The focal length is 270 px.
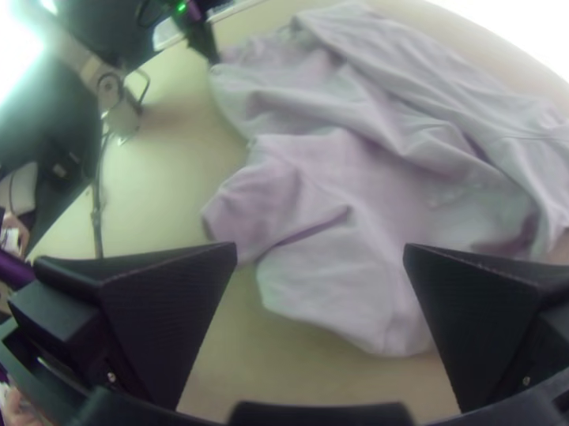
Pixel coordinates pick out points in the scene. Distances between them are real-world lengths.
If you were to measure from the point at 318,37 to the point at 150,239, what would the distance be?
38.0cm

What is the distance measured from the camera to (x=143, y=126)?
0.416 metres

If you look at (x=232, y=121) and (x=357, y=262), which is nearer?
(x=357, y=262)

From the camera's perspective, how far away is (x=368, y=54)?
1.045 ft

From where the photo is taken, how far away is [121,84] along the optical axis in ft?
1.158

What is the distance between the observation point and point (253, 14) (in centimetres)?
53.2

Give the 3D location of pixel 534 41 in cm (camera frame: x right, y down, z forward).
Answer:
(52.7, -35.7, 29.8)

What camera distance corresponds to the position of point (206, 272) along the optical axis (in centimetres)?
8.8

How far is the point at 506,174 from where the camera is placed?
0.173 meters

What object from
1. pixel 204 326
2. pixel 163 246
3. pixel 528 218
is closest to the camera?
pixel 204 326

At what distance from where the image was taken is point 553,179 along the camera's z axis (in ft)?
0.465

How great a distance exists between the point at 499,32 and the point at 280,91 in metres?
0.459

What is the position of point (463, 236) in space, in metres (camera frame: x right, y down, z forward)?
(0.158, 0.025, 0.204)

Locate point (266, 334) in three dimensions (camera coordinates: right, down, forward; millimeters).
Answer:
(-18, 106, 220)

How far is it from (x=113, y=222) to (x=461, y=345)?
402 mm

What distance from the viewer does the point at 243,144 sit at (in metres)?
0.323

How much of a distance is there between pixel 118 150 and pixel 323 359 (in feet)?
1.467

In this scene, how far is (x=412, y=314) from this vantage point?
0.173 m

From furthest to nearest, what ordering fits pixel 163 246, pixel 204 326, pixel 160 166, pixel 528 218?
pixel 160 166 > pixel 163 246 > pixel 528 218 > pixel 204 326

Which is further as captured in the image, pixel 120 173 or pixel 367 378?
pixel 120 173

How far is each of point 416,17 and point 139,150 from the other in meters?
0.559

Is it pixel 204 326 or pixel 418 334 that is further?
pixel 418 334

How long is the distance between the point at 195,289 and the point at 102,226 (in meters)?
0.353
